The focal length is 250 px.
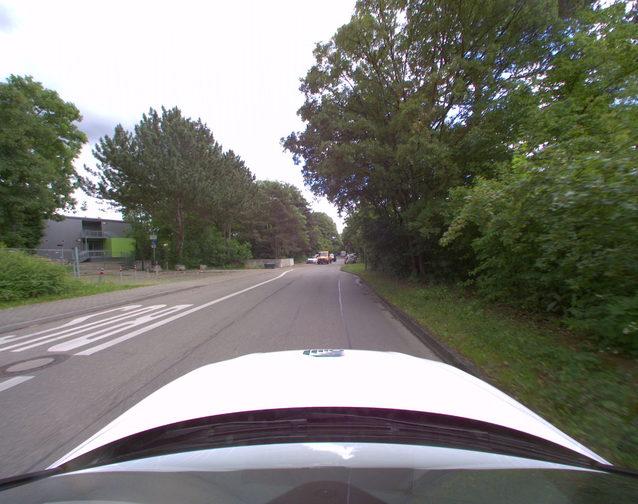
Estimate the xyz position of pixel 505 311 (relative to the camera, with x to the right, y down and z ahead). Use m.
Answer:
(3.57, 1.13, 4.79)

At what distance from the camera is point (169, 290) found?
10950 mm

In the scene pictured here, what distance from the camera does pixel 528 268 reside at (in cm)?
426

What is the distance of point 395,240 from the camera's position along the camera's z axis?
11600 mm

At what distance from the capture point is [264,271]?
997 inches

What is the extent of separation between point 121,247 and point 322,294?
48.9 meters

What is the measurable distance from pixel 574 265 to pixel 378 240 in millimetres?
9130

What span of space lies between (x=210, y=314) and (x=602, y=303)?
287 inches

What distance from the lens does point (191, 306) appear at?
7.81 m

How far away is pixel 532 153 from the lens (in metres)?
2.71

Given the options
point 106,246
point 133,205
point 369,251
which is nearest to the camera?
point 369,251

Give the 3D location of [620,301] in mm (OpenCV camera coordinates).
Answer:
(3174, 518, 2625)

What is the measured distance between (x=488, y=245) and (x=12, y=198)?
3060cm

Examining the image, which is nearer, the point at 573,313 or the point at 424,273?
the point at 573,313

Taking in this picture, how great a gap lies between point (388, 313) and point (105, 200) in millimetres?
22689

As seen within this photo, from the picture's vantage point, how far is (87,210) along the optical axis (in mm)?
33361

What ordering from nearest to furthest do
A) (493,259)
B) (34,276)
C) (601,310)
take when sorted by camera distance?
(601,310)
(493,259)
(34,276)

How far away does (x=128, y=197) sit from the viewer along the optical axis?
72.1 feet

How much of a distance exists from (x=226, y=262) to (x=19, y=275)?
19121mm

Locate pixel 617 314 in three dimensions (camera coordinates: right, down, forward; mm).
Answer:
(3324, 685, 2772)

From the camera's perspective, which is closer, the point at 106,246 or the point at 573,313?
the point at 573,313

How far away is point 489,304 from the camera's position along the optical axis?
5.41 metres

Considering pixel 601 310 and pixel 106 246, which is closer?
pixel 601 310
